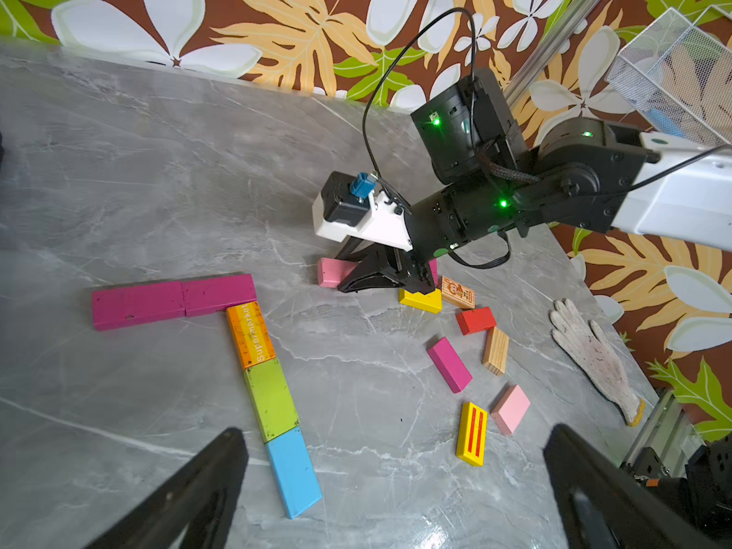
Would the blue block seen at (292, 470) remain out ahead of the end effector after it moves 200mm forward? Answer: No.
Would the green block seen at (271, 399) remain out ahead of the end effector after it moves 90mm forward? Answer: Yes.
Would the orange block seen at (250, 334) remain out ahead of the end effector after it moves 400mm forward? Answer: No.
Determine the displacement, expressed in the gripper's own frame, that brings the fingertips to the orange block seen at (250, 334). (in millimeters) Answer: 136mm left, 93mm down, 172mm forward.
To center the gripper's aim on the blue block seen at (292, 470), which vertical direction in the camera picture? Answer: Down.
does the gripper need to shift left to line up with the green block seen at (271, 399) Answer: Yes.
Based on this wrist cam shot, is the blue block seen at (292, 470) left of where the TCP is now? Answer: Yes.
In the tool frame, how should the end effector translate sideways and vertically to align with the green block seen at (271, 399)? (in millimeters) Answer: 110mm left, 131mm down.
